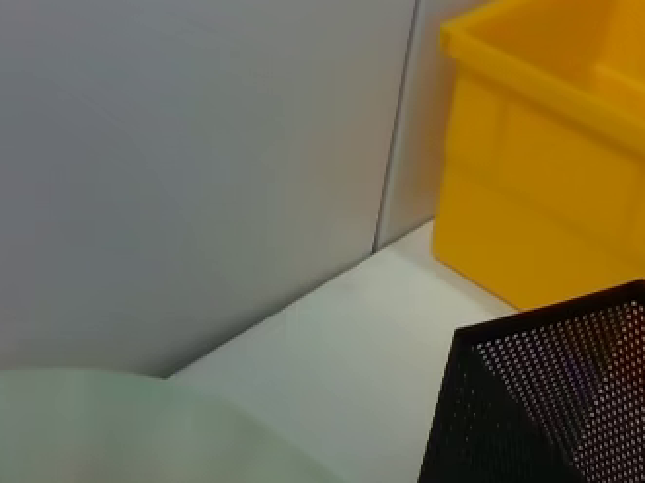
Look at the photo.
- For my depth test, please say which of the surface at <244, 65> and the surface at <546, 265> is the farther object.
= surface at <546, 265>
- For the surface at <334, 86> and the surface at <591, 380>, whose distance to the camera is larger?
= surface at <334, 86>
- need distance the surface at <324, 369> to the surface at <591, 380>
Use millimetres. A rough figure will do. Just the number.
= 125
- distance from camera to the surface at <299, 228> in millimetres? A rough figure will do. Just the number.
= 497
